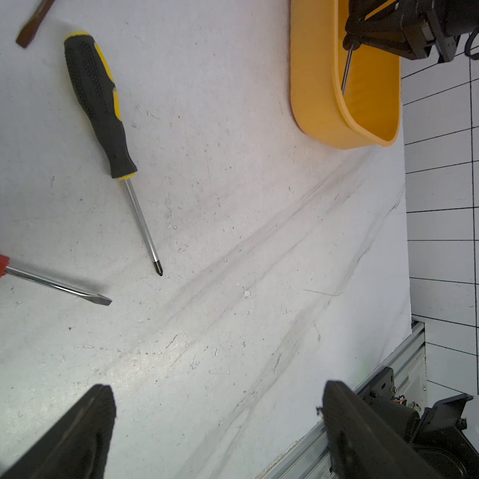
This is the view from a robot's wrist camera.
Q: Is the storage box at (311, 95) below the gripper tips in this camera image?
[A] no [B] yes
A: [A]
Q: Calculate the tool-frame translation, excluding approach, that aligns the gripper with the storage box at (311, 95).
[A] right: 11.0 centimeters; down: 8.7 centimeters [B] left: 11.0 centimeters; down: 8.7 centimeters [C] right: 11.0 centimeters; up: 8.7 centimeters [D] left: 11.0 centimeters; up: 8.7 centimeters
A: [C]
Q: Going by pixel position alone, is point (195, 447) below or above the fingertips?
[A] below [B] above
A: [A]
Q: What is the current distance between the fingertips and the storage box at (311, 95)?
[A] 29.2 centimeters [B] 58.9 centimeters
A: [A]
